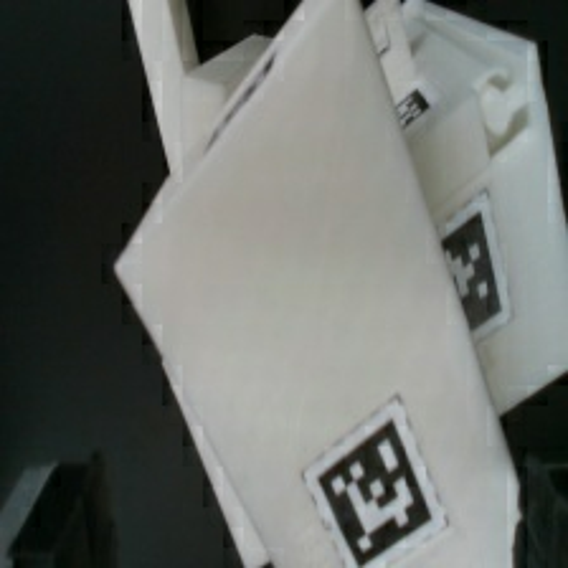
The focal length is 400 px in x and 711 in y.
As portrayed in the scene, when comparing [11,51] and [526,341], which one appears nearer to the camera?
[526,341]

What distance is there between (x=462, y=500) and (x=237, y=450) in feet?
0.179

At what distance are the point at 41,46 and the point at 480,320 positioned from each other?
0.260 metres

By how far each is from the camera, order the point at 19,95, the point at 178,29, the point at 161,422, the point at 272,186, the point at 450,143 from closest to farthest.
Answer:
the point at 272,186, the point at 450,143, the point at 178,29, the point at 19,95, the point at 161,422

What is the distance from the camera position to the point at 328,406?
9.2cm

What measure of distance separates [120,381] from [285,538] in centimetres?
23.3

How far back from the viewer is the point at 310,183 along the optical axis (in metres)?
0.079

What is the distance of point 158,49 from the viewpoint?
21.7 cm

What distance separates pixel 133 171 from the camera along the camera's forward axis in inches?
10.30

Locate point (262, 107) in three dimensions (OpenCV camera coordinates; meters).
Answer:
(-0.005, -0.018, 0.076)

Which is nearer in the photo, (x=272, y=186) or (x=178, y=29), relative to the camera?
(x=272, y=186)

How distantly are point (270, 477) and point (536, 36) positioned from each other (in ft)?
0.724

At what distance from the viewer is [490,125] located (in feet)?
0.366

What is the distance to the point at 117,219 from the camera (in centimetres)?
27.0

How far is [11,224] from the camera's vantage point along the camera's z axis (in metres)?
0.276

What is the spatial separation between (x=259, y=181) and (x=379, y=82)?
25 millimetres

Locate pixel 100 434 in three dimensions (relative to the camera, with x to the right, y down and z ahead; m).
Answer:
(-0.146, 0.068, 0.312)

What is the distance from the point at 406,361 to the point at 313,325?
21mm

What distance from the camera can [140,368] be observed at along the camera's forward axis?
0.970 ft

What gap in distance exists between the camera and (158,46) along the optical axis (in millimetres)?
217

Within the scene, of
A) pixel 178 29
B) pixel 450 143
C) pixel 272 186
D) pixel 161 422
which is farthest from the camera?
pixel 161 422

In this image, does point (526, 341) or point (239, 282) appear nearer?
point (239, 282)

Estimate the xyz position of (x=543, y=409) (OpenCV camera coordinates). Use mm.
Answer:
(176, 50, 277)
